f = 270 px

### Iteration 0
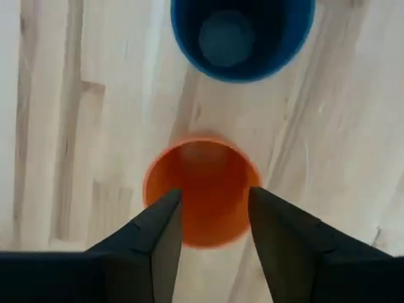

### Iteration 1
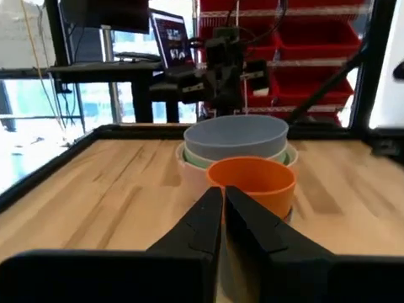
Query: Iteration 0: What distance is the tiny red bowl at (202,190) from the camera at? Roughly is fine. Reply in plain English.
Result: From the lens, the tiny red bowl at (202,190) is about 271 millimetres away.
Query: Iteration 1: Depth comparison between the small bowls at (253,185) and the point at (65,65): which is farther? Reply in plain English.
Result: Of the small bowls at (253,185) and the point at (65,65), the one with the larger depth is the point at (65,65).
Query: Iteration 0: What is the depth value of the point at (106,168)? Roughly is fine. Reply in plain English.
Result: The point at (106,168) has a depth from the camera of 278 millimetres.
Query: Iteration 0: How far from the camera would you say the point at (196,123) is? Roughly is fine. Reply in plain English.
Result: From where the picture was taken, the point at (196,123) is about 267 millimetres away.
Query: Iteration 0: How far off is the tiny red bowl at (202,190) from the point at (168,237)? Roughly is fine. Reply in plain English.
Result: A string stretched from the point at (168,237) to the tiny red bowl at (202,190) would measure 201 millimetres.
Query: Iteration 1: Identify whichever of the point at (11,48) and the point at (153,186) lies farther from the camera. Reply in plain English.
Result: Comparing how far the point at (11,48) and the point at (153,186) are from the camera, the farther is the point at (11,48).
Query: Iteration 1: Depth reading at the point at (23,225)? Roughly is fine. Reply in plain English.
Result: The estimated depth of the point at (23,225) from the camera is 395 millimetres.
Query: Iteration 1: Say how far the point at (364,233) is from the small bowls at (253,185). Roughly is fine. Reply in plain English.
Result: Straight-line distance, the point at (364,233) to the small bowls at (253,185): 202 millimetres.
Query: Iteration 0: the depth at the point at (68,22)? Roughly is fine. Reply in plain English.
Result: In camera coordinates, the point at (68,22) has a depth of 238 millimetres.
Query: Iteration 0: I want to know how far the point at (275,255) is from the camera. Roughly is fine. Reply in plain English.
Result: The camera is separated from the point at (275,255) by 78 millimetres.
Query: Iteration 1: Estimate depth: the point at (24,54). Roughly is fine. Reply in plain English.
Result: The camera sees the point at (24,54) at a depth of 2960 millimetres.
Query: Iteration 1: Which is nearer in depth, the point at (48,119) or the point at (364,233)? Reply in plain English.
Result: Of the point at (48,119) and the point at (364,233), the one in front from the camera's view is the point at (364,233).
